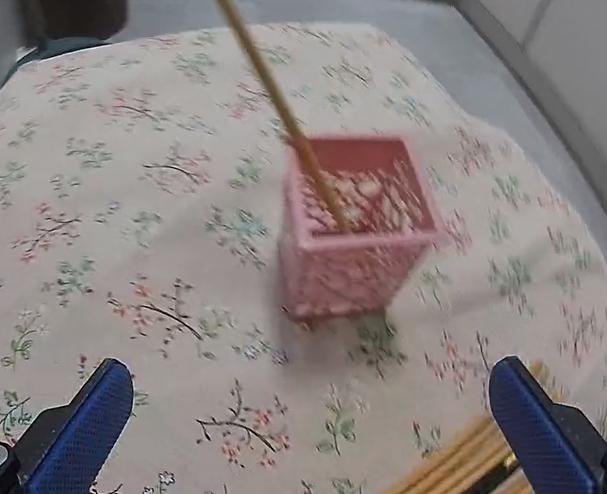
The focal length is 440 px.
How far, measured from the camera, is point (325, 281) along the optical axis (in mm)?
246

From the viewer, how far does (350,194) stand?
0.943ft

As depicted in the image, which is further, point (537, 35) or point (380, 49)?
point (537, 35)

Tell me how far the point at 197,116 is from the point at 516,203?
0.993ft

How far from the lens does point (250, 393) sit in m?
0.259

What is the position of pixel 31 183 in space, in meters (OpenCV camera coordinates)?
(-0.228, -0.052, 0.314)

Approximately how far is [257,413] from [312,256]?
0.352 ft

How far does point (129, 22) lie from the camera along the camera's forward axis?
91.6cm

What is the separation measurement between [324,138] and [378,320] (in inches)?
5.12

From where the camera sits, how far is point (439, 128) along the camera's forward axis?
39.8cm

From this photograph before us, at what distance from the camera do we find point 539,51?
0.874m

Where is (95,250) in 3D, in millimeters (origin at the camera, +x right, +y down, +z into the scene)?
(-150, 3, 293)

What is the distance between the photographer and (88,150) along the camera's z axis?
33.8 cm

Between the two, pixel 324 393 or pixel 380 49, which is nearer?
pixel 324 393

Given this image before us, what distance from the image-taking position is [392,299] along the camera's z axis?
0.305 m

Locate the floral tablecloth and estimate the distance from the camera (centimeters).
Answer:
(86, 218), 30.8 centimeters

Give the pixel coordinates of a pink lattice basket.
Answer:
(361, 233)

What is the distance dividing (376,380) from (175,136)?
0.252 m
